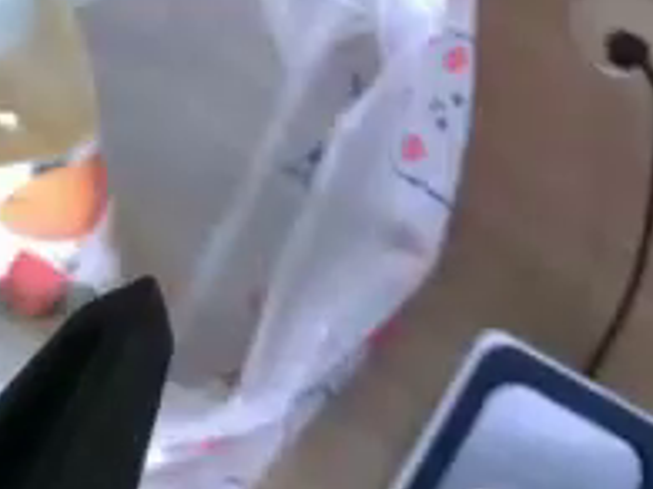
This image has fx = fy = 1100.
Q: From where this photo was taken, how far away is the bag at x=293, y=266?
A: 0.444 metres
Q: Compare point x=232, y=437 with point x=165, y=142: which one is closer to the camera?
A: point x=232, y=437
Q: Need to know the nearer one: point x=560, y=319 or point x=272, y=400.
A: point x=272, y=400
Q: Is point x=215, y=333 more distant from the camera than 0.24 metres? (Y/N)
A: Y
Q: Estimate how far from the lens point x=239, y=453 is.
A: 0.413 metres
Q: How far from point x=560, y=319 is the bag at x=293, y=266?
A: 0.125 metres
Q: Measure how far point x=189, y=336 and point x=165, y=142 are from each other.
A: 0.093 metres
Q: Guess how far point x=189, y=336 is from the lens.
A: 0.462 metres
